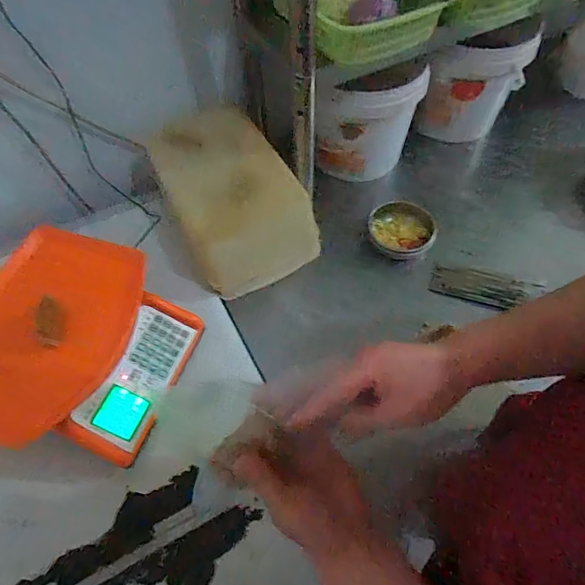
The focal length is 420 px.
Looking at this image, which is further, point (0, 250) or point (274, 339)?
point (0, 250)

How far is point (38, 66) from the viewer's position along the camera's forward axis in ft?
2.153

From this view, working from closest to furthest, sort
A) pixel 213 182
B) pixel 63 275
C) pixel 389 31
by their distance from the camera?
pixel 389 31 < pixel 63 275 < pixel 213 182

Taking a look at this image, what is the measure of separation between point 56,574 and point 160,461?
17.0 cm

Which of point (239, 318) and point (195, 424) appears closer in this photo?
point (195, 424)

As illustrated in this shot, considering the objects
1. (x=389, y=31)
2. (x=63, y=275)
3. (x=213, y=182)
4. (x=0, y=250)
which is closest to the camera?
(x=389, y=31)

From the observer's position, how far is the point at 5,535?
542 mm

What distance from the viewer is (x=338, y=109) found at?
29.55 inches

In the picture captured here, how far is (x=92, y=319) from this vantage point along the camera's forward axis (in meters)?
0.657

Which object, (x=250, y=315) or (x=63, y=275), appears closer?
(x=63, y=275)

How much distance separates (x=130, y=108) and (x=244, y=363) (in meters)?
0.507

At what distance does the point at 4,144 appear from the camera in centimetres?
71.7

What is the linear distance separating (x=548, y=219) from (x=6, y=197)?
3.467ft

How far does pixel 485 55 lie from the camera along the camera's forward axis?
0.782 meters

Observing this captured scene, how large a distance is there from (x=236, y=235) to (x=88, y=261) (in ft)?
0.806

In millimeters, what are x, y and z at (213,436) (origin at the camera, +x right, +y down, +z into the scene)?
(-118, 215, 620)

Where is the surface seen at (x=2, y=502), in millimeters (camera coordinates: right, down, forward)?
(-390, 283, 559)

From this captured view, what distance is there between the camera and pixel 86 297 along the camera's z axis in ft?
2.160

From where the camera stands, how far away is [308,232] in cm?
76.8

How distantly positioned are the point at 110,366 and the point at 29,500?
201 millimetres

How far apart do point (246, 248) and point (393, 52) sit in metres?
0.388

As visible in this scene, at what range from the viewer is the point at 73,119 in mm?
730

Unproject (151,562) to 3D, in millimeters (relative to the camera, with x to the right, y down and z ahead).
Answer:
(-177, 340, 523)
